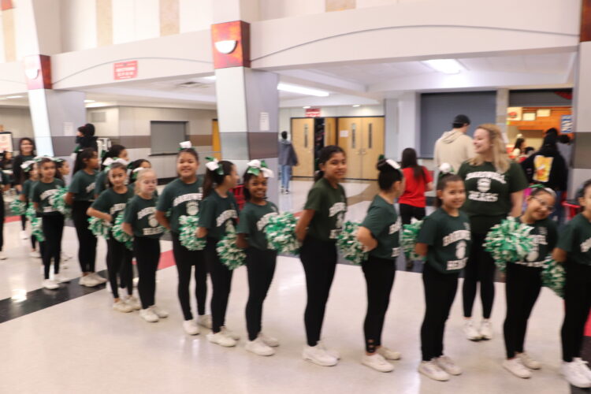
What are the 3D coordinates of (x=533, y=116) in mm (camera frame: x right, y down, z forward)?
(6055, -2059, 11727)

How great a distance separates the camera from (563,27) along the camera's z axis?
452cm

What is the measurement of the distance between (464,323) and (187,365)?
80.1 inches

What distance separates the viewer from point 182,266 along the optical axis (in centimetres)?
338

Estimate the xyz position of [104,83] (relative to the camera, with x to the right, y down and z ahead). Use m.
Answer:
(-3.32, -1.98, 7.98)

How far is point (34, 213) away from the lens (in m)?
4.82

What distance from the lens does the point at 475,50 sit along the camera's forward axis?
16.1ft

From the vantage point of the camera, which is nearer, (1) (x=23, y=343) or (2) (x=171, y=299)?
(1) (x=23, y=343)

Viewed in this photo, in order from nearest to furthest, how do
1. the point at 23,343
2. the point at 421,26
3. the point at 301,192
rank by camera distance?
the point at 23,343 → the point at 421,26 → the point at 301,192

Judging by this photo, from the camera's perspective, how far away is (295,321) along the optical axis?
3.67 meters

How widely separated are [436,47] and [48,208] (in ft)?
14.2

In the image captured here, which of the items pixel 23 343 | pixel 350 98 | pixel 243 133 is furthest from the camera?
pixel 350 98

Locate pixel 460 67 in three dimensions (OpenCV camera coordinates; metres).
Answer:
(3.29, -2.58, 9.17)

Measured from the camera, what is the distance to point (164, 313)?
3.79 m

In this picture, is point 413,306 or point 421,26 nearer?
point 413,306

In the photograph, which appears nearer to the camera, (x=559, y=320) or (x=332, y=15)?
(x=559, y=320)

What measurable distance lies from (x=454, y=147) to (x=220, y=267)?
3.03 metres

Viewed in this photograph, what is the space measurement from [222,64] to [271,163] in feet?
5.03

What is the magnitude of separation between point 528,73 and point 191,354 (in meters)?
9.13

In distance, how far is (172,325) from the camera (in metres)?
3.64

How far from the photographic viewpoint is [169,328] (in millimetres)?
3578

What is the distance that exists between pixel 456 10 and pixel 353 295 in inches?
127

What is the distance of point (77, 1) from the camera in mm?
8578
